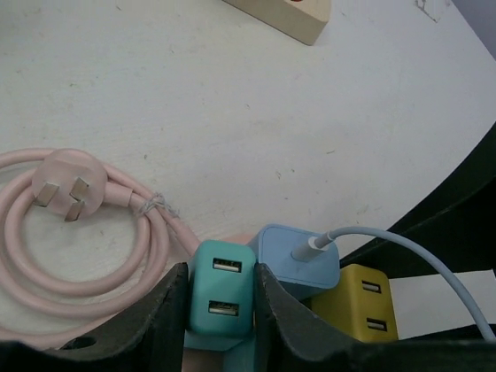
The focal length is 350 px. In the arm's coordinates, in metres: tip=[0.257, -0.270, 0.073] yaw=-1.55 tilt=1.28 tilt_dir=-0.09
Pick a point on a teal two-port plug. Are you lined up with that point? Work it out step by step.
Teal two-port plug: at (222, 285)
Spot straight below the gripper: (224, 272)
Offset right in the image ≈ -0.003 m
Offset up in the image ≈ -0.008 m
Image right, in the arm's axes = (cos(yaw), sin(yaw)) = (cos(-1.55), sin(-1.55)) = (0.021, -1.000)
Image up, in the arm's axes = (-sin(yaw), cos(yaw)) = (1.000, 0.021)
Move = offset right * image right + offset up * image up = -0.003 * (0.021, -1.000) + (-0.008) * (1.000, 0.021) = (-0.008, 0.003) m
New position = tip + move = (0.257, -0.270) + (-0.008, 0.003) = (0.249, -0.267) m
Distance to move = sqrt((-0.008)^2 + 0.003^2) = 0.009 m
Lined up (within 0.02 m)? 0.009 < 0.02, so yes
